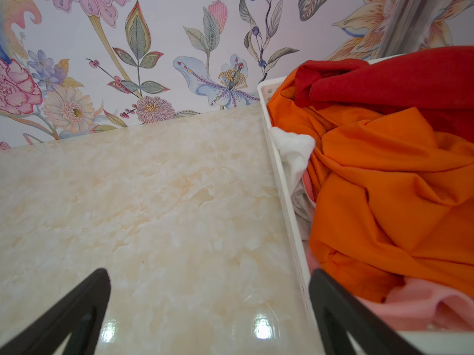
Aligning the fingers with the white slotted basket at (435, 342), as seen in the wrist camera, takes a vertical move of 8.8 centimeters down.
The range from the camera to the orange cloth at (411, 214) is 19.5 centimeters.
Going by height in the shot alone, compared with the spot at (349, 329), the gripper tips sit higher.
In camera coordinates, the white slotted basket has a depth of 15.1 centimeters.
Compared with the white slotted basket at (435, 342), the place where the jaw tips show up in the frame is higher.
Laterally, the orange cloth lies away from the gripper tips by 19.1 centimeters to the right.
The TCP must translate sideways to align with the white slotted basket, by 16.5 centimeters to the right.
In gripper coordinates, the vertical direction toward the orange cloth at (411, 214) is down.
